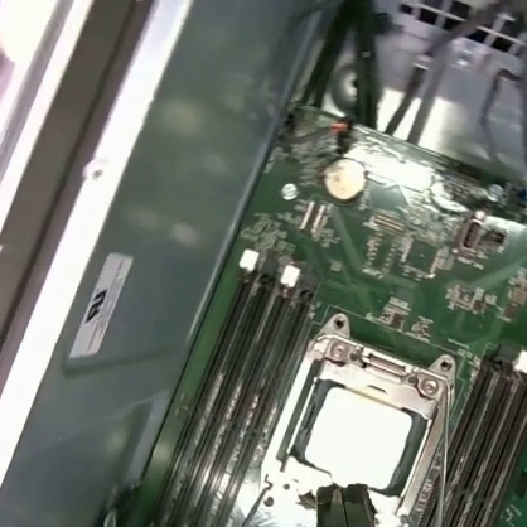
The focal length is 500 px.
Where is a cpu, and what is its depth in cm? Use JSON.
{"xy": [359, 435], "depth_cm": 23.6}
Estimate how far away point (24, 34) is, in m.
0.27
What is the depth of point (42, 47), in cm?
27.2
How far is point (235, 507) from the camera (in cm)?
24.5
